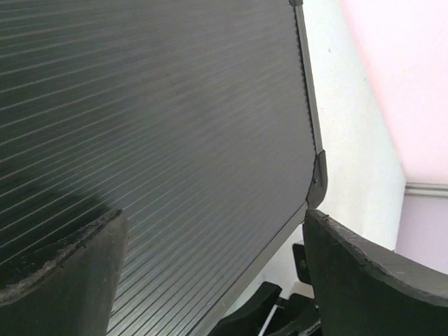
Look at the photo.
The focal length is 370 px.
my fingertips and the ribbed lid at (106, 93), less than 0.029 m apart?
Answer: no
